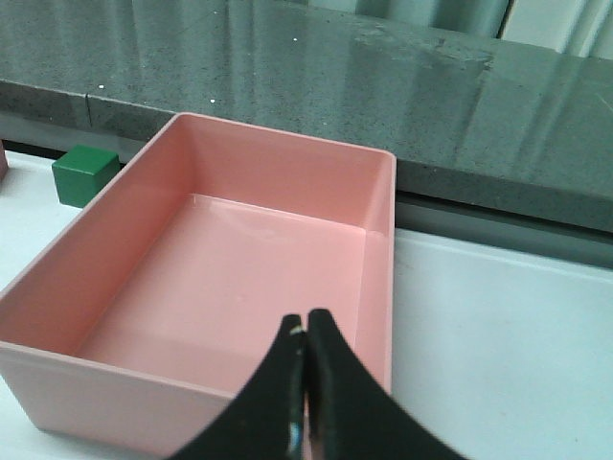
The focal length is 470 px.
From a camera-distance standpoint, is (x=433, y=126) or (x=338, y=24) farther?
(x=338, y=24)

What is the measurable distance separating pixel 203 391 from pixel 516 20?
1046mm

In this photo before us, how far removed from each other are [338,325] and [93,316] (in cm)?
20.9

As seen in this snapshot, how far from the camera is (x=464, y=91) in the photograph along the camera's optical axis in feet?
2.371

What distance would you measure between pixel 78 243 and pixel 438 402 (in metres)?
0.307

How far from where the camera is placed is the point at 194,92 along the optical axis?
22.85 inches

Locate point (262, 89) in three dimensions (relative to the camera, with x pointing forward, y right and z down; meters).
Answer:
(0.619, -0.053, -0.169)

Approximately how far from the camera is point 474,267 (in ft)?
1.741

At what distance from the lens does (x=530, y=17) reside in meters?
0.999

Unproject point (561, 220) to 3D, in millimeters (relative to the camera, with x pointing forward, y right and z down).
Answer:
(524, 285, 2)

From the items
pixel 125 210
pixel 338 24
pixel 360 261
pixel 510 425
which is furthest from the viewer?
pixel 338 24

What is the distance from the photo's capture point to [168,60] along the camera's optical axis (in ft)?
2.138

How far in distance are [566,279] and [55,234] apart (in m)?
0.555

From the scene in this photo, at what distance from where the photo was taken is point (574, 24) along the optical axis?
0.974 meters

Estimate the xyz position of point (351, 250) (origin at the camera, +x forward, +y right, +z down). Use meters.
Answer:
(0.519, 0.054, 0.035)

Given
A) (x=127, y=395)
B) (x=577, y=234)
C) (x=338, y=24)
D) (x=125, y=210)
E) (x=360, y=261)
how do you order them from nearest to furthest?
(x=127, y=395), (x=125, y=210), (x=360, y=261), (x=577, y=234), (x=338, y=24)

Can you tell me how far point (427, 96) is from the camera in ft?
2.248

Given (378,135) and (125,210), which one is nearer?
(125,210)

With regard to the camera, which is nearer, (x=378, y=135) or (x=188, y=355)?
(x=188, y=355)

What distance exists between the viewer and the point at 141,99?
54.0cm

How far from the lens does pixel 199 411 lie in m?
0.265

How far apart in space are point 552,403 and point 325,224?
0.280 meters

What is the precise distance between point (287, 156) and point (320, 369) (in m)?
0.439
